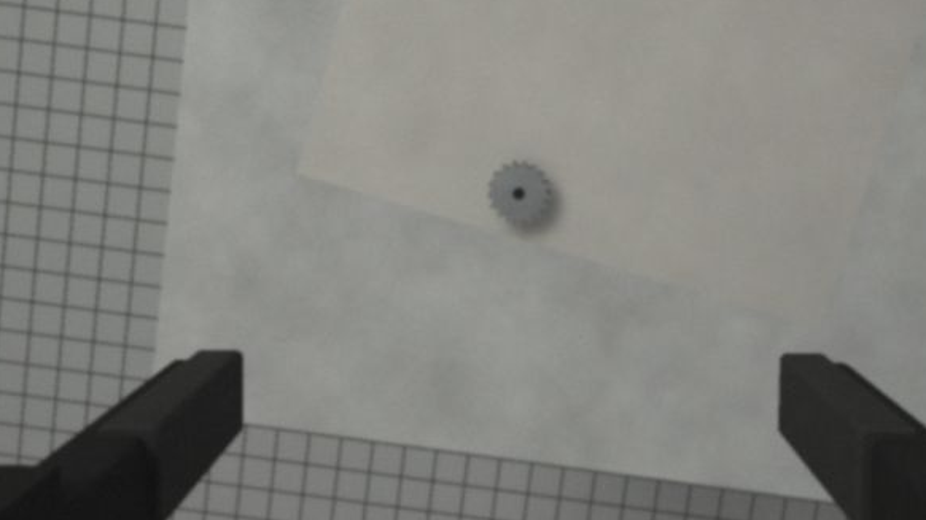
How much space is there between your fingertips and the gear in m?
0.29 metres

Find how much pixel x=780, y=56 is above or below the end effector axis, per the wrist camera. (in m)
up 0.08 metres

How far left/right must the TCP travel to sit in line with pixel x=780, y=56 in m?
right 0.15 metres

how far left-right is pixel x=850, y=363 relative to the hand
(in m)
right 0.19 metres

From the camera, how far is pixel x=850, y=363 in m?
0.47 metres

